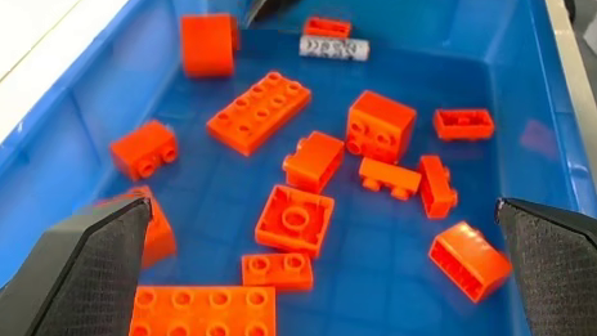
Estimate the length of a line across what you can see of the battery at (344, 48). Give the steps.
Physical size ≈ 4.4 cm
Opposite edges: (300, 45), (369, 51)
Apparent size = √((369 - 300)² + (51 - 45)²) = 69 px
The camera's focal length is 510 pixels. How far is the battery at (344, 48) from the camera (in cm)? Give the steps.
Depth = focal length × physical size / apparent size = 510 × 4.4 / 69 = 32.5 cm
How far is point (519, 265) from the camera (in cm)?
9.5
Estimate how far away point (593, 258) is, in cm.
7.3
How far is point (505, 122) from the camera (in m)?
0.280
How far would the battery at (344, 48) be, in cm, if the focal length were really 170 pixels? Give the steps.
Depth = focal length × physical size / apparent size = 170 × 4.4 / 69 = 10.8 cm
